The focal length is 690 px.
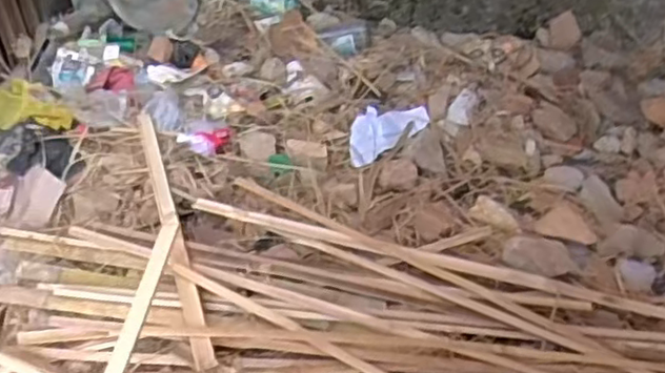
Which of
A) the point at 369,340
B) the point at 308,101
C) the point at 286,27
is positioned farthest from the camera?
the point at 286,27

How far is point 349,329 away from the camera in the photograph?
2.973 ft

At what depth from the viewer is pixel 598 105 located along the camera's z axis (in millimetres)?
1274

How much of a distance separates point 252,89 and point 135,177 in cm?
30.7

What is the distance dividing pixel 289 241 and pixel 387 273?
161mm

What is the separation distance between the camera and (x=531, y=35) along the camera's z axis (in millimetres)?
1539

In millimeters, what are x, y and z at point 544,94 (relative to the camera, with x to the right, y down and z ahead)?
(422, -184, 1371)

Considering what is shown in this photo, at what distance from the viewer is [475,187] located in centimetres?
117.0

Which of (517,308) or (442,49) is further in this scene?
(442,49)

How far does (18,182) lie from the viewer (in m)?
1.120

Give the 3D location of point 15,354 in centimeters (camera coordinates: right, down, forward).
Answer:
(-41.0, 21.8, 89.6)

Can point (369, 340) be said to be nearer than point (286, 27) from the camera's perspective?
Yes

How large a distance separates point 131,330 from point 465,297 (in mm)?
612

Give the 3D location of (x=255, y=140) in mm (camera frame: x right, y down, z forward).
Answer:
(-134, -80, 1206)

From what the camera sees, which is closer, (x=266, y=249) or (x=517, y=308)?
(x=517, y=308)

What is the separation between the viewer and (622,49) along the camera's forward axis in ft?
5.075

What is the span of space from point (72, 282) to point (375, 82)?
0.676 metres

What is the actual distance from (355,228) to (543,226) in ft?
0.990

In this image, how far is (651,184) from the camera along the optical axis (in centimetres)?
115.5

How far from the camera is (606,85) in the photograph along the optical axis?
1383 mm

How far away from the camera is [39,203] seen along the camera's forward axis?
1.112 m

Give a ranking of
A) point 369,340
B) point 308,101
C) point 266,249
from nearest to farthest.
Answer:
1. point 369,340
2. point 266,249
3. point 308,101

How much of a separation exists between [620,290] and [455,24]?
2.528 ft
